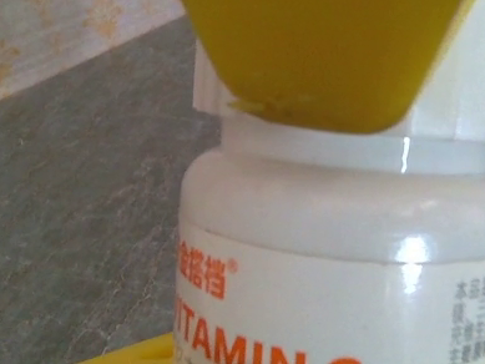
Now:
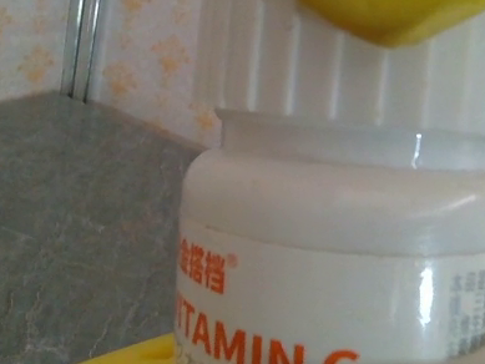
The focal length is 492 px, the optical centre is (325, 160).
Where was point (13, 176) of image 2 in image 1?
[182, 79]
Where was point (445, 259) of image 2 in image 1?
moved
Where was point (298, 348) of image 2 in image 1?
moved
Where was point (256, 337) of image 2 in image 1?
moved
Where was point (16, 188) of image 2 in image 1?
[187, 87]
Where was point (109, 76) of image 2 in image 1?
out of view
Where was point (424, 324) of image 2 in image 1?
moved
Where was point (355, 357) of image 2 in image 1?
moved
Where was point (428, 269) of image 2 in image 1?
moved
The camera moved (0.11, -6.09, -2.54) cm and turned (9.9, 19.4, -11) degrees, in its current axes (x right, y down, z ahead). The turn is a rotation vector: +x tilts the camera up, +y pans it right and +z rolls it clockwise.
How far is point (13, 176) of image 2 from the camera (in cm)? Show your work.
Same point in image 1: (182, 79)
Lens distortion: small
With the camera's turn undone = (182, 79) rotated by (-9.9, -19.4, 11) degrees = (-7, 111)
Shift in y = 111 - 176 = -65 px
Pixels from centre = 111 - 160 = -49 px
Depth = (focal length * move down - pixels from centre * move ahead) / shift = (492 * (-6.09) - (-49) * (-2.54)) / (-65) = (-2996.28 - 124.46) / (-65) = -3120.74 / (-65) = 48.0 cm
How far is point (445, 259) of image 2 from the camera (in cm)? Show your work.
Same point in image 1: it moved, so can't triangulate
Estimated depth ~ 5.3 cm
